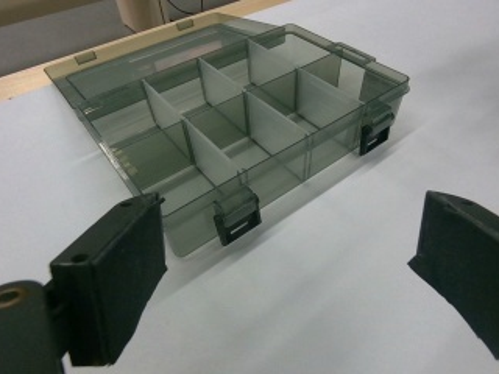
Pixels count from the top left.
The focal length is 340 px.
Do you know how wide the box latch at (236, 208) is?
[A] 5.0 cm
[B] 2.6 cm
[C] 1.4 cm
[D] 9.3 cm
[B]
